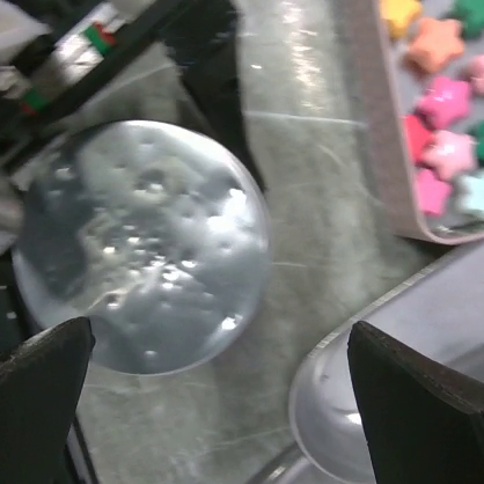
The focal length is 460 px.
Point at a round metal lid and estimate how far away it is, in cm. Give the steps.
Location: (144, 240)
Edge pixels: (104, 365), (183, 128)
Apparent size = √((183 − 104)² + (365 − 128)²) = 250 px
Actual size ≈ 8.0 cm
Depth = focal length × actual size ÷ apparent size = 460 × 8.0 ÷ 250 = 14.7 cm
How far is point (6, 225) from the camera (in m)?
0.086
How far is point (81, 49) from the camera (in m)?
0.115
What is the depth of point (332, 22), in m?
0.222
